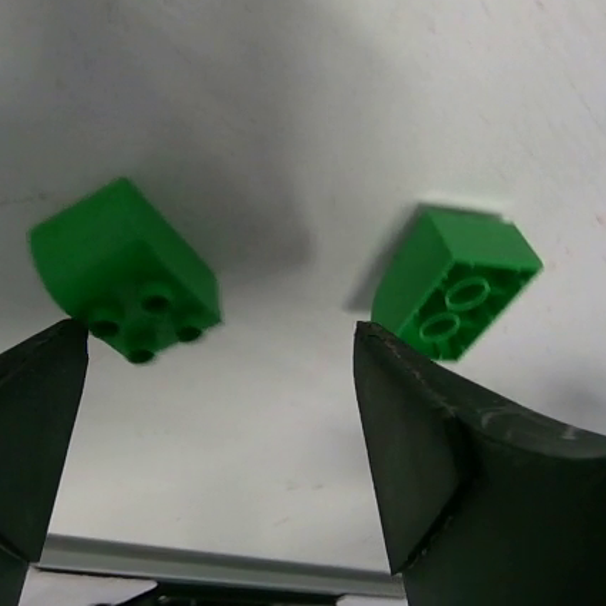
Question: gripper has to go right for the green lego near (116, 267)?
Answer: No.

